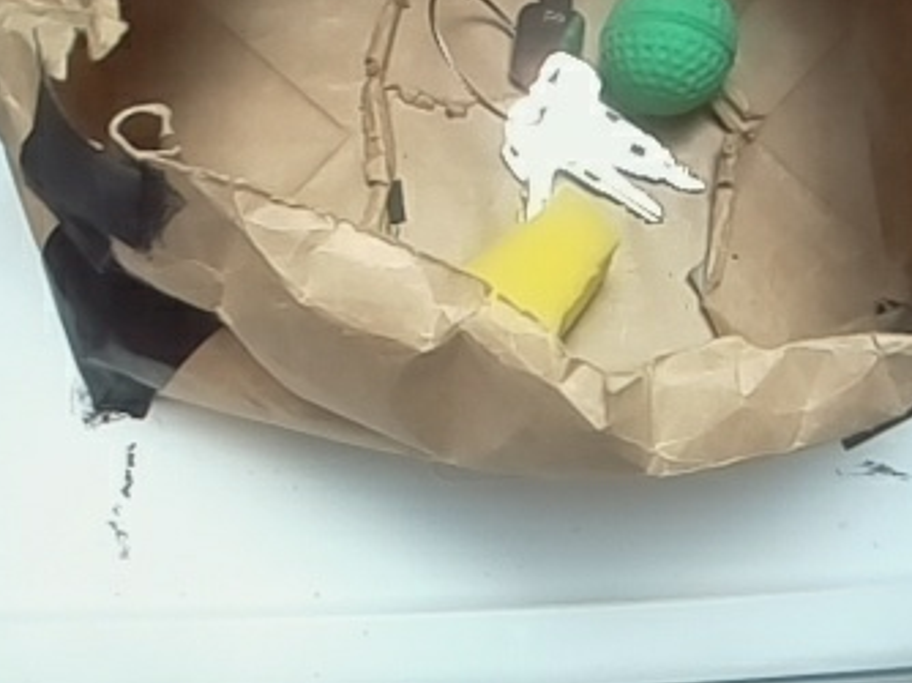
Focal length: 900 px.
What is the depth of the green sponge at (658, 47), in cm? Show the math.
Physical size: about 4.0 cm
Edge pixels: (600, 42), (736, 55)
Size in the image = sqrt((736 - 600)^2 + (55 - 42)^2) = 137 px
Distance = focal length * physical size / size in the image = 900 * 4.0 / 137 = 26.3 cm
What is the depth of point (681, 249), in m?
0.29
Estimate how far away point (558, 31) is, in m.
0.29
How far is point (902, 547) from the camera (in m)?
0.28
